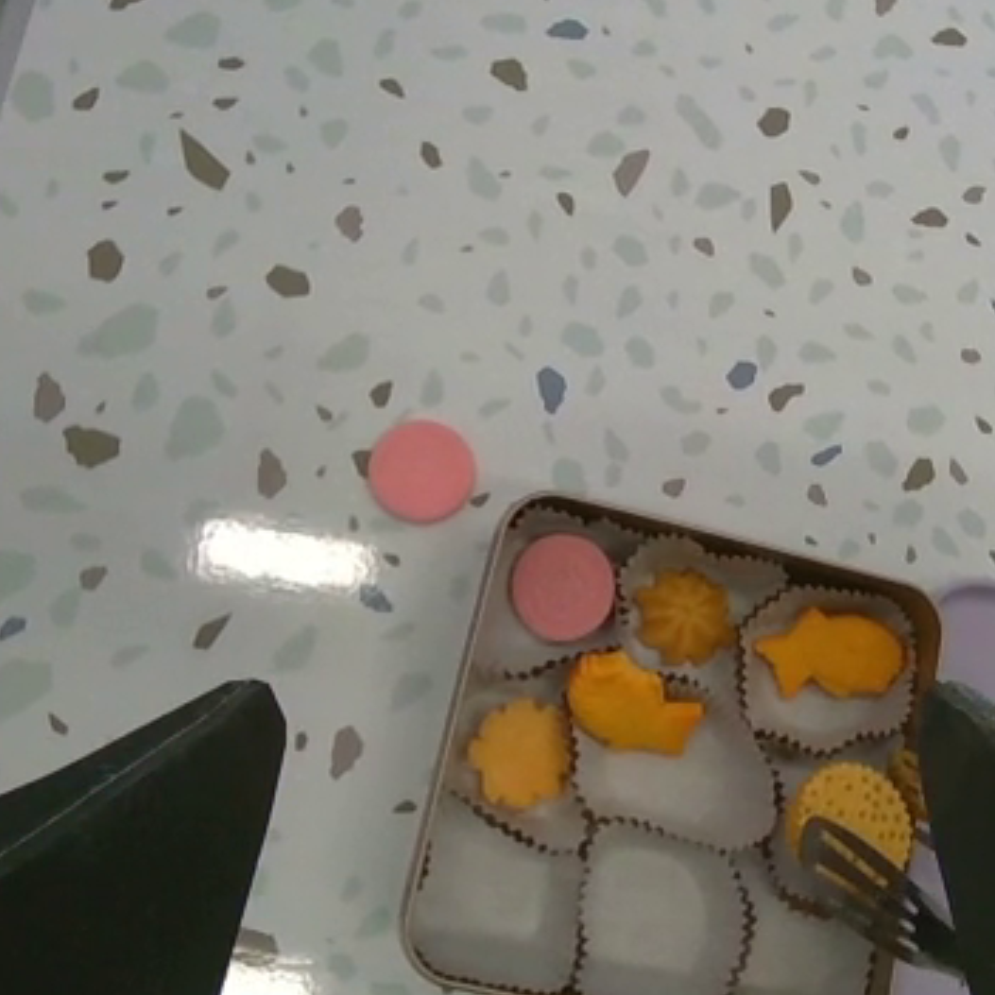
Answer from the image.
1. If every pixel's x is replaced by image width minus x, does the orange fish-shaped cookie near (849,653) then sit to the left or right of the pink disc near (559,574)?
left
2. If a robot sorting these two by position mixed up its rule and ordered them left-to-right instead of right-to-left, which comes first, the orange fish-shaped cookie or the pink disc?
the pink disc
